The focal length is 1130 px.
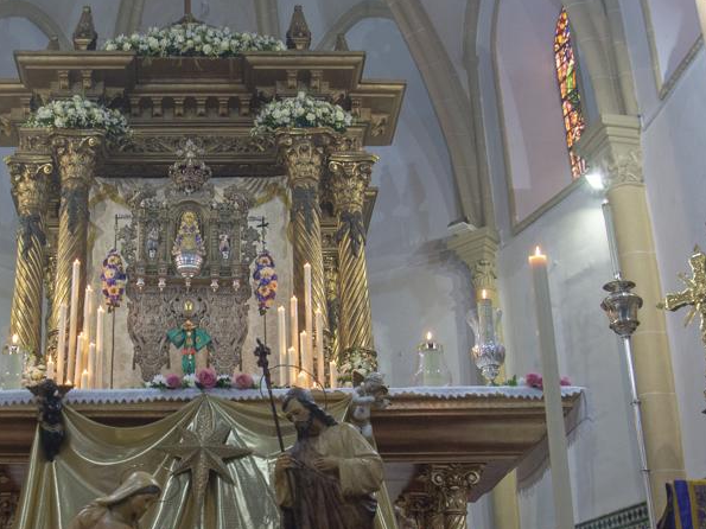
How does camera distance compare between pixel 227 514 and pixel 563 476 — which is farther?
pixel 227 514

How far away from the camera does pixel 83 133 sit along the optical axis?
39.5ft

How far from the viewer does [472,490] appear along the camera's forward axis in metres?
9.75

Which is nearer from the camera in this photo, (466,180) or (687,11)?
(687,11)

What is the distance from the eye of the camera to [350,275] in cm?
1222

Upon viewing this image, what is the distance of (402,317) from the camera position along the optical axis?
1938 cm

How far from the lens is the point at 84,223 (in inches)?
466

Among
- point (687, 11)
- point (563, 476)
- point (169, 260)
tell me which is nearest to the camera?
point (563, 476)

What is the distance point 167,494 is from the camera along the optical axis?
24.5 ft

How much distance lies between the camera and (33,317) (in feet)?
37.9

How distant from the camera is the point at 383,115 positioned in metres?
13.6

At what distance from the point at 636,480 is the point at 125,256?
22.7 ft

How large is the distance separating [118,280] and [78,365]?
3.74ft

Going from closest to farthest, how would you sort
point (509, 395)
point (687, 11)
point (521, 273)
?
1. point (509, 395)
2. point (687, 11)
3. point (521, 273)

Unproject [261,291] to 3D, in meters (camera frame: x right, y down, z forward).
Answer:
(-0.95, 0.28, 11.76)

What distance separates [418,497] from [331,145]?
4329 millimetres

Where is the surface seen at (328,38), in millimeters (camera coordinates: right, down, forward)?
(-454, -3906, 19875)

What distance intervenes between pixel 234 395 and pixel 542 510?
9.02 metres

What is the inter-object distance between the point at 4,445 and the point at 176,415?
1.63m

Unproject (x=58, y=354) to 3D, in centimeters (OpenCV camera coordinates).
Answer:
(-291, 89, 1098)

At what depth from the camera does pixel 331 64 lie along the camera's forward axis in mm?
12846

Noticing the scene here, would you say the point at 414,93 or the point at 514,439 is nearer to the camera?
the point at 514,439

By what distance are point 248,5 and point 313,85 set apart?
7.90 m
